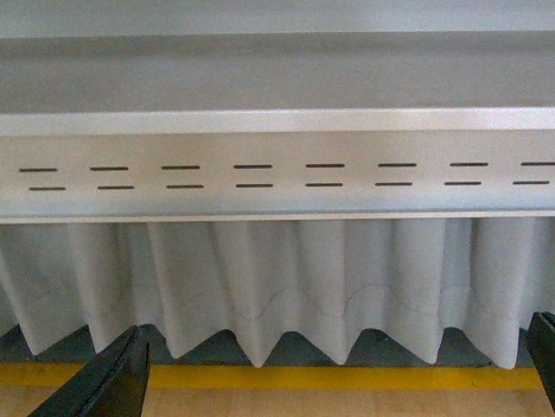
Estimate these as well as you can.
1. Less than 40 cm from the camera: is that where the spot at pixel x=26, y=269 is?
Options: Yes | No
No
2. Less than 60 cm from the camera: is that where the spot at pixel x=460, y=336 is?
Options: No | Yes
No
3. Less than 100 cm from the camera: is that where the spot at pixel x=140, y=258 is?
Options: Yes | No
Yes
